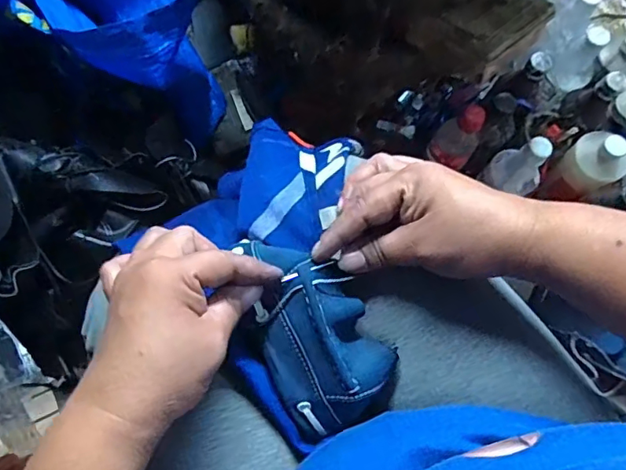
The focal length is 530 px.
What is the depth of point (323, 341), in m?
0.32
